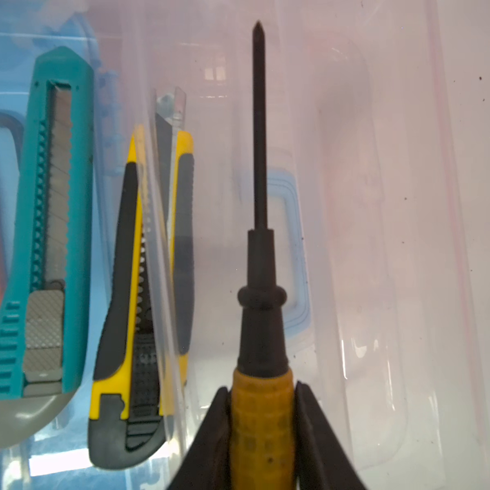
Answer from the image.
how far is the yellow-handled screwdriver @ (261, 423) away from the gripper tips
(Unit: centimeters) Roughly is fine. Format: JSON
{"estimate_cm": 2}
